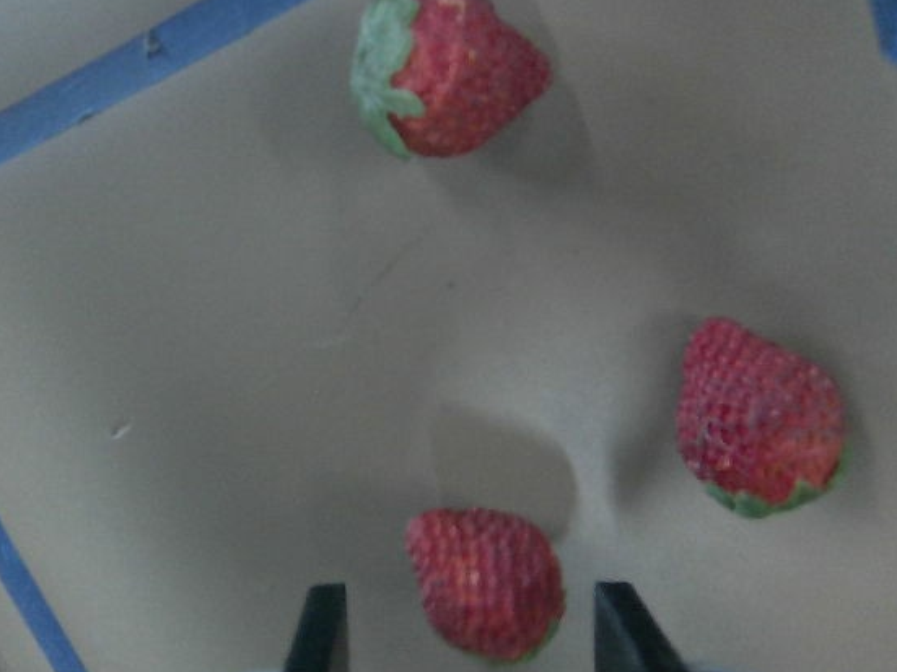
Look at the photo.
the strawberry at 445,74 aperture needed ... 30 mm
